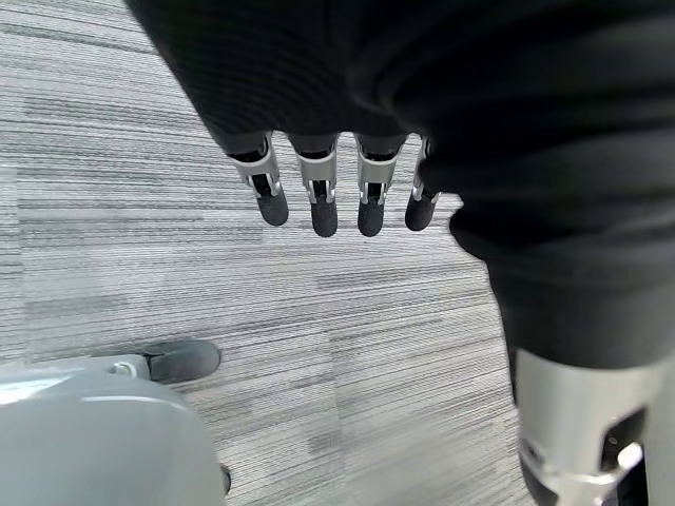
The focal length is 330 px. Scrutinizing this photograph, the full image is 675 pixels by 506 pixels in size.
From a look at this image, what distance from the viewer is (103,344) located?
478 mm

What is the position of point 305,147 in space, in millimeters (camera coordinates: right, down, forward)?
(-14, -44, 116)

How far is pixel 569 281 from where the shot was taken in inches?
2.13

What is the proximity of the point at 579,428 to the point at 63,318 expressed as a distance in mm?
594

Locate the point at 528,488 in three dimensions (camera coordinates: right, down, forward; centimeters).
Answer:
(4.6, 5.4, 8.3)

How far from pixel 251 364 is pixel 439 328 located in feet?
1.280

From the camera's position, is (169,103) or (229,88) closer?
(229,88)

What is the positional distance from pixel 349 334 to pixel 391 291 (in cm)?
12.2

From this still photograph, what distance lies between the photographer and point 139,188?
0.505m

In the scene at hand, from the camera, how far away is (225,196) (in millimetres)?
543

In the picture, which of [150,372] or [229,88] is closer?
[229,88]

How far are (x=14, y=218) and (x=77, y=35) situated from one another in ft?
0.933

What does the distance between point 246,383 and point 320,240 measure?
27.2 cm

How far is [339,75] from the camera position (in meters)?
0.067

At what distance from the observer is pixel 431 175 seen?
64 millimetres

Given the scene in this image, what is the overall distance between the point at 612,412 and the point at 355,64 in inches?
3.13

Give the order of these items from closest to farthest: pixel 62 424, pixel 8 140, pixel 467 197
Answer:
1. pixel 467 197
2. pixel 62 424
3. pixel 8 140

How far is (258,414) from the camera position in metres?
0.551

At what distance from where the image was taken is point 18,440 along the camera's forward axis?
0.166 m

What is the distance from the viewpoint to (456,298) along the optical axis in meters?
0.726

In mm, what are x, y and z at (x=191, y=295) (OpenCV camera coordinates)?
(-242, 37, 521)

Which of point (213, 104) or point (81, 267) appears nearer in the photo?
point (213, 104)

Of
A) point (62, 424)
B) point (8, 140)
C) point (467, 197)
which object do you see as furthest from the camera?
point (8, 140)
